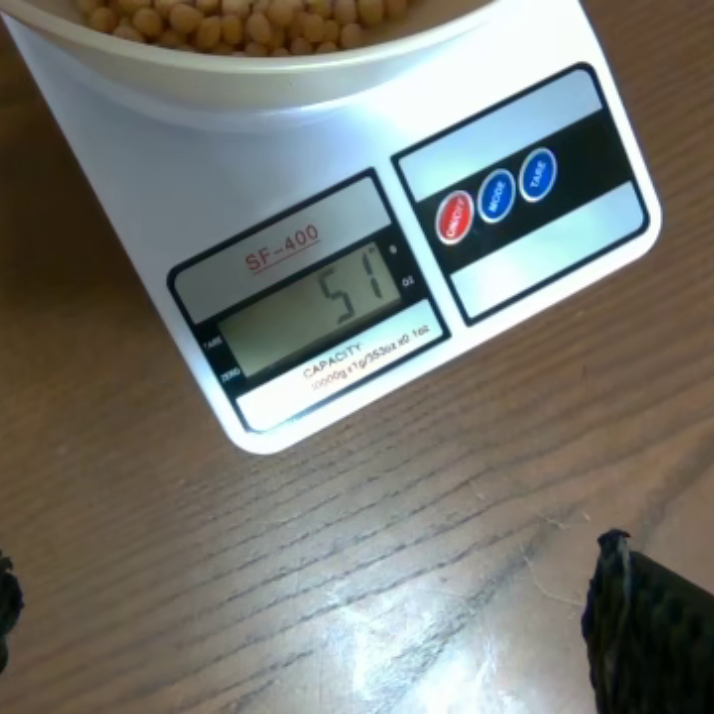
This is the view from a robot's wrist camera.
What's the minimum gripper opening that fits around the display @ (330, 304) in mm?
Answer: 18 mm
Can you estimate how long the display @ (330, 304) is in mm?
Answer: 51 mm
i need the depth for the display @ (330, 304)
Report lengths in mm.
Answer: 189 mm
